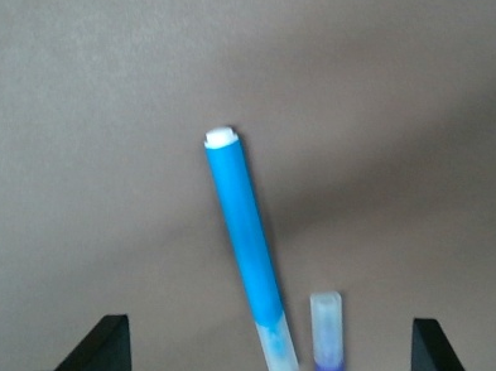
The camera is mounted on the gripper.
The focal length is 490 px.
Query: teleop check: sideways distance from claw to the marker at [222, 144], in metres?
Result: 0.027 m left
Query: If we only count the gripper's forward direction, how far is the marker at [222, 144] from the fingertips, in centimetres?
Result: 6.2 cm
